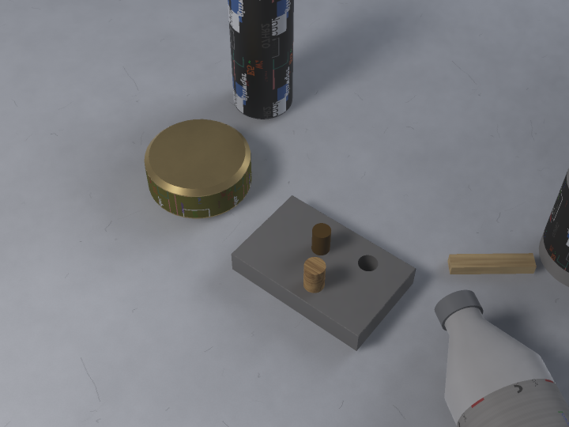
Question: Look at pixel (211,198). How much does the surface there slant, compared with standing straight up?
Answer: About 1°.

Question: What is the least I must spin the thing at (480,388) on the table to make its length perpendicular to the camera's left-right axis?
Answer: About 16°.

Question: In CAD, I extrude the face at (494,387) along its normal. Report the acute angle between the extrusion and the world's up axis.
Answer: About 25°.

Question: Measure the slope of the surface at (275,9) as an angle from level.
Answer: About 90°.

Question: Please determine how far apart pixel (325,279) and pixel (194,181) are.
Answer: About 5.1 inches.

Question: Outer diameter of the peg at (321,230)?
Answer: About 0.5 inches.

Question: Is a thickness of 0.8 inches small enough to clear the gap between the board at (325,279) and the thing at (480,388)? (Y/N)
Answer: Y.

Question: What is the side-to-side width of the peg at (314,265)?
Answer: About 0.6 inches.

